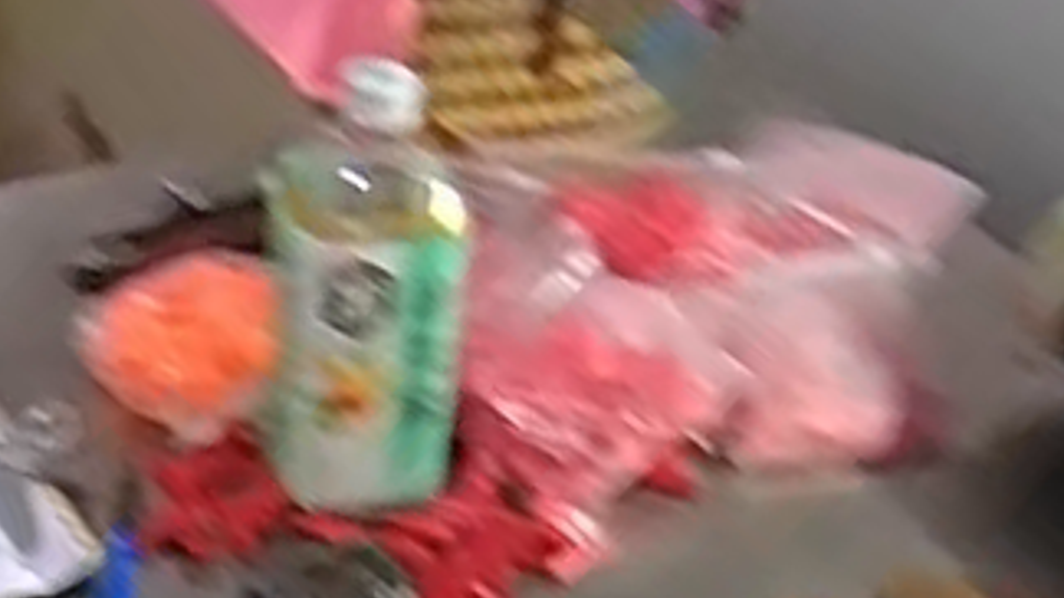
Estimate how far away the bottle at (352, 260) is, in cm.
85.9
